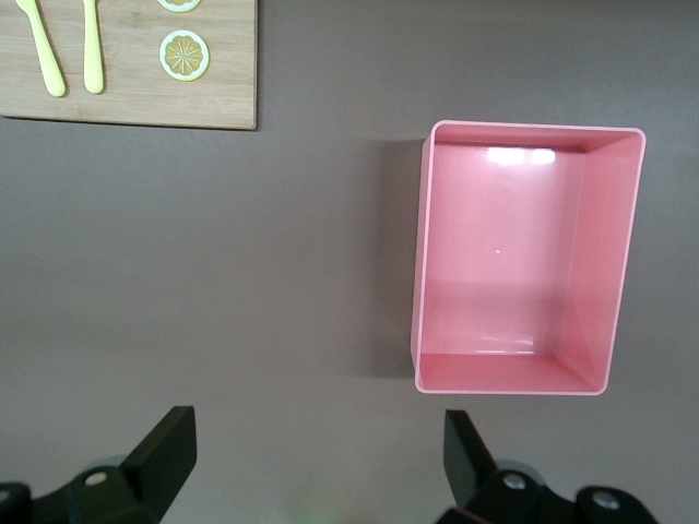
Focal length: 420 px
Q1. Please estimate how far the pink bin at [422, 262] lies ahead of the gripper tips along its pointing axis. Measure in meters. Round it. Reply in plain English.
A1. The approach-axis offset between the TCP and the pink bin at [422, 262] is 0.35 m.

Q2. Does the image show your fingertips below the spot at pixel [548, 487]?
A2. No.

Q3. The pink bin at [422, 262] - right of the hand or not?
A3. Yes

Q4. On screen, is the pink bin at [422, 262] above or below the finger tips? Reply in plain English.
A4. In the frame, the pink bin at [422, 262] is above the finger tips.

